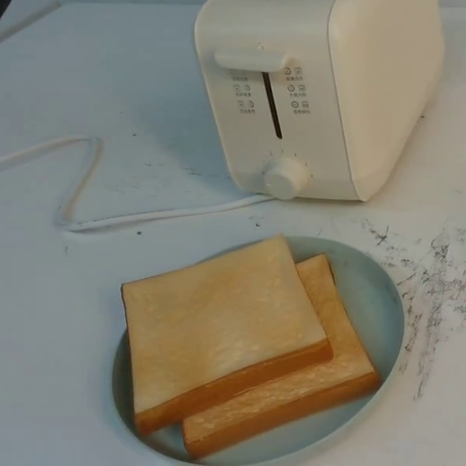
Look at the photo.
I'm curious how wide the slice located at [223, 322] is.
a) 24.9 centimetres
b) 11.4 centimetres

b)

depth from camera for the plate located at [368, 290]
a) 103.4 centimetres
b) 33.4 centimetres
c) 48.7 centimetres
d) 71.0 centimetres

c)

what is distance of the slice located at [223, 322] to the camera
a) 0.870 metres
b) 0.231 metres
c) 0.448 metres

c)

